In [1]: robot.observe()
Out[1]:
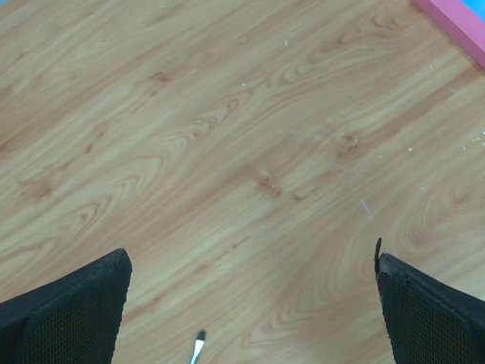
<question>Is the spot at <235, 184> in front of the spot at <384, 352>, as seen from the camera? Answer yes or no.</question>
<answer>No.</answer>
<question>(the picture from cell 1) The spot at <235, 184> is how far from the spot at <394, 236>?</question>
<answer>Straight line: 0.160 m.</answer>
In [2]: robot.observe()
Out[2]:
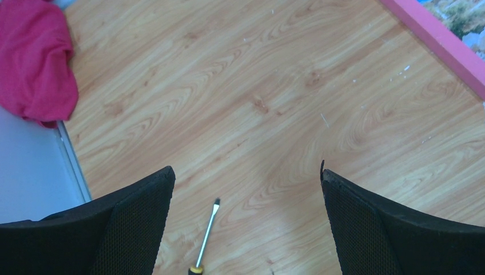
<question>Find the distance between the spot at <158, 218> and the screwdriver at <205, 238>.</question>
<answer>Around 0.253 m, point to point.</answer>
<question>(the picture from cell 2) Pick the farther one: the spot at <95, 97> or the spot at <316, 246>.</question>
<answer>The spot at <95, 97> is the more distant one.</answer>
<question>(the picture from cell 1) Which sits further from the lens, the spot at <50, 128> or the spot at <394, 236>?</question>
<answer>The spot at <50, 128>, by depth.</answer>
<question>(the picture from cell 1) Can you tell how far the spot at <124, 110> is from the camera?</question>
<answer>Close to 0.475 m.</answer>
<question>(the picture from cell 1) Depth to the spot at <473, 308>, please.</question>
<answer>About 0.089 m.</answer>
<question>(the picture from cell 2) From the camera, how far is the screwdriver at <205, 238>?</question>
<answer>0.354 m, roughly.</answer>
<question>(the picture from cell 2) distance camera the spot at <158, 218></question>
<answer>Around 0.123 m.</answer>
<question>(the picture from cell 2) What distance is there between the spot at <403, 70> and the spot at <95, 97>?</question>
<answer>They're about 0.509 m apart.</answer>
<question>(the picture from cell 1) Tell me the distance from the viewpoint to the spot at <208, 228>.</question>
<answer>Its depth is about 0.413 m.</answer>
